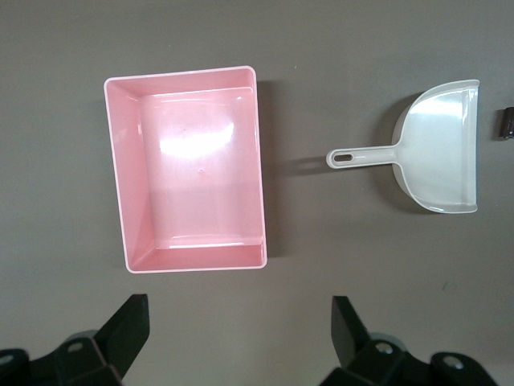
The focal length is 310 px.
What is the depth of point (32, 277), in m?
0.637
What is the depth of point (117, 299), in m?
0.635
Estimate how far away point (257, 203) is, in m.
0.597
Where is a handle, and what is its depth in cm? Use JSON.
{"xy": [356, 160], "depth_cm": 51.6}
